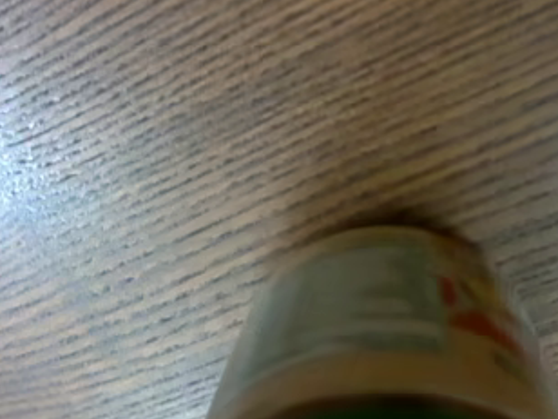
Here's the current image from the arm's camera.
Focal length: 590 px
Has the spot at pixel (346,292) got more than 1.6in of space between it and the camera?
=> Yes.
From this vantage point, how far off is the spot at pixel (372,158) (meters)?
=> 0.123m.
